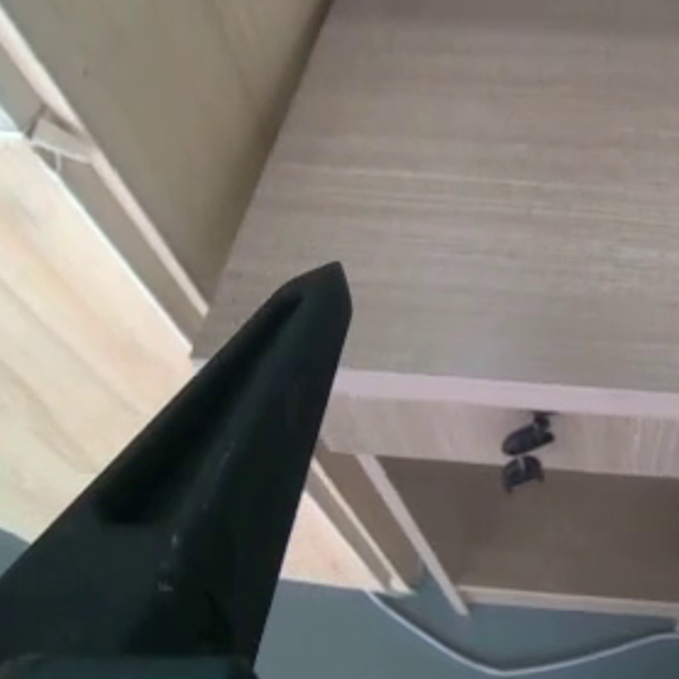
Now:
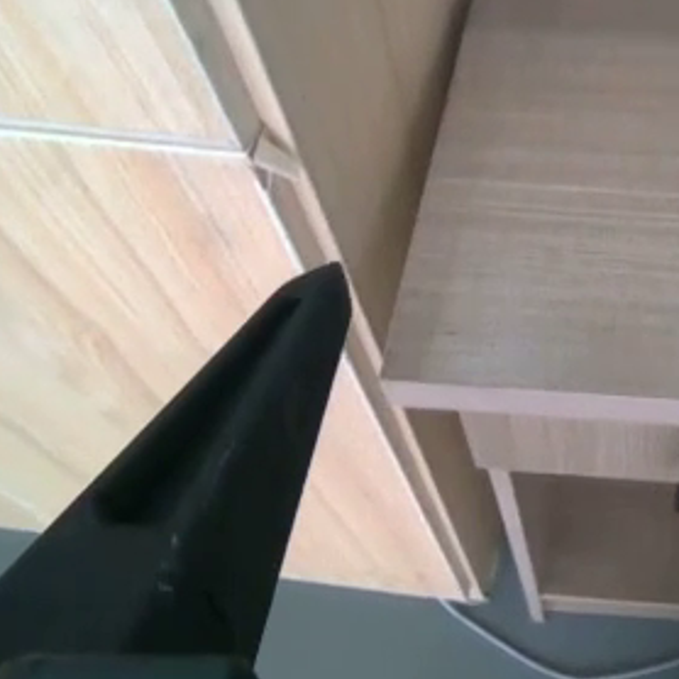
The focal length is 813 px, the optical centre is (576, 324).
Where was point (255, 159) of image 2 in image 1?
[35, 140]
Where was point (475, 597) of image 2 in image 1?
[398, 588]
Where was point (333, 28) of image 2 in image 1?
[134, 15]
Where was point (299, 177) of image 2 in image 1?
[92, 158]
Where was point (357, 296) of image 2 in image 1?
[187, 279]
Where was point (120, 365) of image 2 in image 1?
out of view
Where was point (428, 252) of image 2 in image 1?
[255, 236]
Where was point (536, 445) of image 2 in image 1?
[379, 428]
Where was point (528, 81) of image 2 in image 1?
[379, 71]
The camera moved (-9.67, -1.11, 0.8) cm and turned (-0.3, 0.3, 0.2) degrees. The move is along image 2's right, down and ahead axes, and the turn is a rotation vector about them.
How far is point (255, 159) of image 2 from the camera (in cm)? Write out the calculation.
Same point in image 1: (35, 140)
Lens distortion: small
Corrected for the turn = (35, 140) rotated by (0.3, -0.3, -0.2) degrees = (28, 137)
Shift in x = 28 - 255 = -227 px
Pixels from centre = 28 - 576 = -548 px
Depth = (focal length * move right - pixels from centre * move ahead) / shift = (813 * (-9.67) - (-548) * 0.8) / (-227) = (-7861.71 - (-438.4)) / (-227) = -7423.31 / (-227) = 32.7 cm
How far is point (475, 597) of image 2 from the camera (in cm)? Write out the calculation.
Same point in image 1: (398, 588)
Lens distortion: small
Corrected for the turn = (398, 588) rotated by (0.3, -0.3, -0.2) degrees = (395, 584)
Shift in x = 395 - 475 = -80 px
Pixels from centre = 395 - 576 = -181 px
Depth = (focal length * move right - pixels from centre * move ahead) / shift = (813 * (-9.67) - (-181) * 0.8) / (-80) = (-7861.71 - (-144.8)) / (-80) = -7716.91 / (-80) = 96.5 cm
